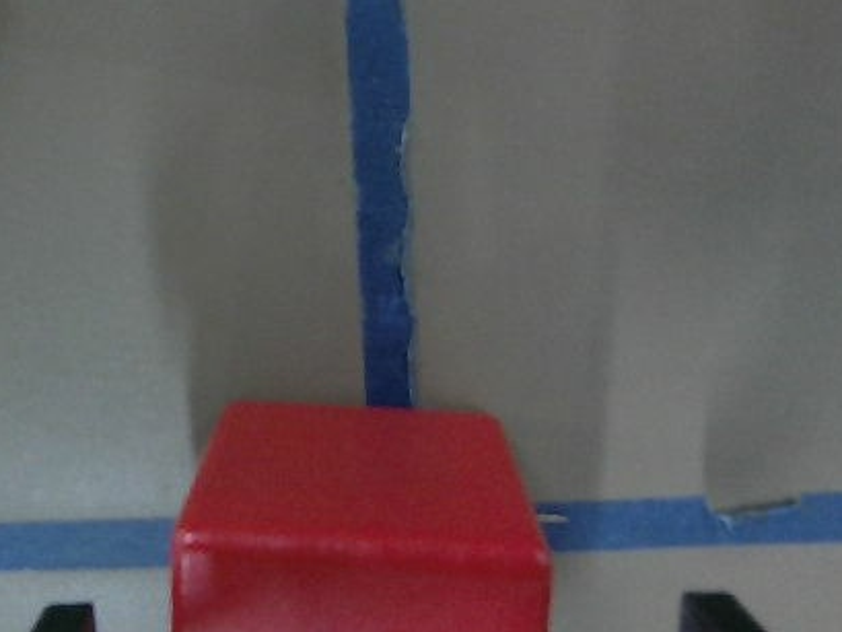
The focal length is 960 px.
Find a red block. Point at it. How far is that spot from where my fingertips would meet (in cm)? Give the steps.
Where the fingertips would meet: at (382, 620), depth ≈ 16.0 cm
Red block: at (363, 556), depth ≈ 12.1 cm
Forward = object depth - fingertip depth = 12.1 - 16.0 = -3.9 cm
Right of the fingertips ≈ -0.5 cm
Down from the fingertips ≈ -2.2 cm
Straight-line distance = sqrt(forward^2 + right^2 + down^2) = sqrt((-3.9)^2 + (-0.5)^2 + (-2.2)^2) = 4.5 cm
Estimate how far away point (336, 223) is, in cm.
16.4
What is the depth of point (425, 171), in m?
0.161
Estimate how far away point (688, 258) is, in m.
0.162
